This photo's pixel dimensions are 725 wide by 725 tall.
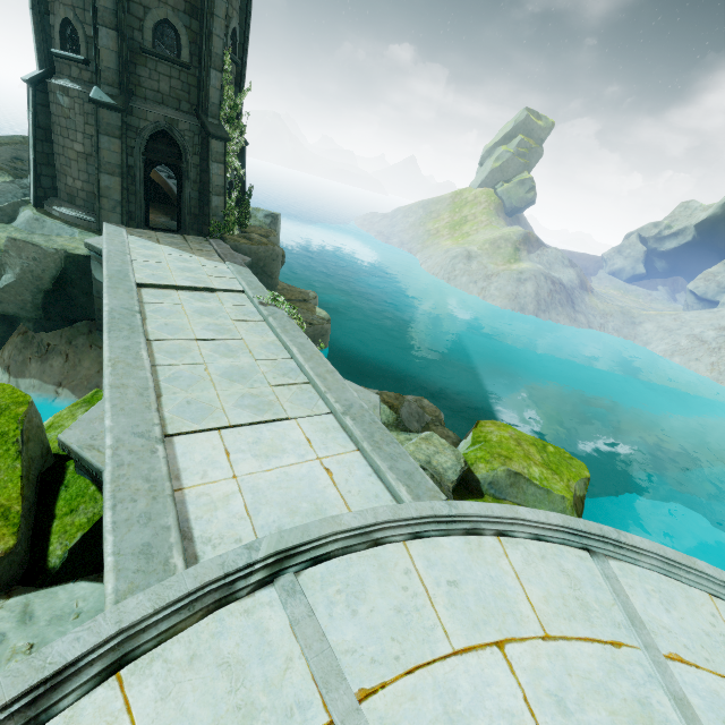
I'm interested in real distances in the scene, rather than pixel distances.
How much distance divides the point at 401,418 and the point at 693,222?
73.9m

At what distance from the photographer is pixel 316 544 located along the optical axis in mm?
4227

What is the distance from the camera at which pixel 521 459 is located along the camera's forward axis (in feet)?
34.3

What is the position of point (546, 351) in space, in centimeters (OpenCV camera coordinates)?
(1893, -111, 3728)

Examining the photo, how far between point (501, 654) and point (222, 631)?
2.85 metres

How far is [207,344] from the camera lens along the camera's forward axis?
26.0 ft

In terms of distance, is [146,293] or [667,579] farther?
[146,293]

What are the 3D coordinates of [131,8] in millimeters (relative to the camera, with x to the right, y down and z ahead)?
(-7293, -11200, 11469)

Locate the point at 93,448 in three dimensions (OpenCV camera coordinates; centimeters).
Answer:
(-342, 109, 461)

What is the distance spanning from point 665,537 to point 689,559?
498 inches

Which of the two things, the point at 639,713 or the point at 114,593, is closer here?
the point at 114,593

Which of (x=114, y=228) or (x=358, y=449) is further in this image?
(x=114, y=228)

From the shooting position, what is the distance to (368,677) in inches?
131

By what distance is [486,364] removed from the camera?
1423 inches

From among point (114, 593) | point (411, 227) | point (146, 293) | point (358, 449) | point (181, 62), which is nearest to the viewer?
point (114, 593)

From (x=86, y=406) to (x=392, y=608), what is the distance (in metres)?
6.58

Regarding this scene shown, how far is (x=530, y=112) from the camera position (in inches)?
2450

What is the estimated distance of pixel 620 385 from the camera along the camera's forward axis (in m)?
36.0

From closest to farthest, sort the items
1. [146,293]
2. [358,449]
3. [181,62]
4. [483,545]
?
[483,545] → [358,449] → [146,293] → [181,62]

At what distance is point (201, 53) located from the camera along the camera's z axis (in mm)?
12844

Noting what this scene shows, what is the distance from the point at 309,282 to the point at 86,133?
1574 inches

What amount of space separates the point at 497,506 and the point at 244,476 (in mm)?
3759

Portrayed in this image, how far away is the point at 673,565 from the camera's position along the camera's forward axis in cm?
541
